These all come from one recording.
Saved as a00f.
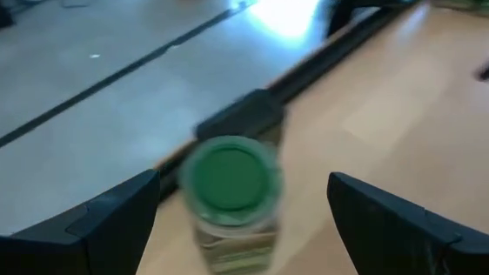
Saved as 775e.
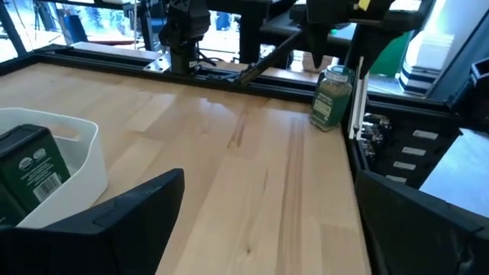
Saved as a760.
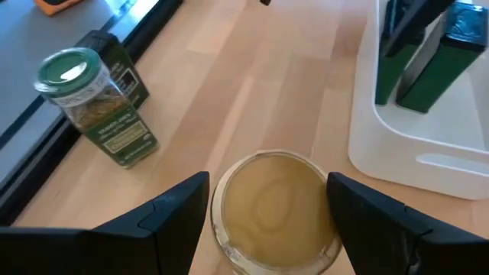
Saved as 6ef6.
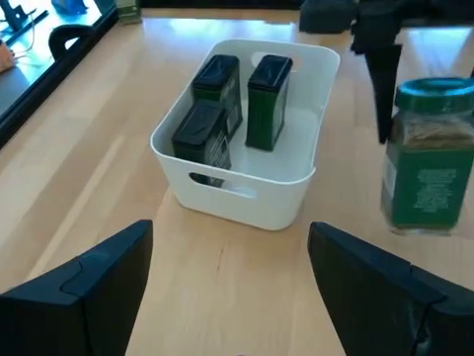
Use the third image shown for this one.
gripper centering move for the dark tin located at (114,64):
5.3 in left and 1.7 in up
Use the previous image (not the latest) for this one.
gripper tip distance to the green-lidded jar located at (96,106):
5.6 in
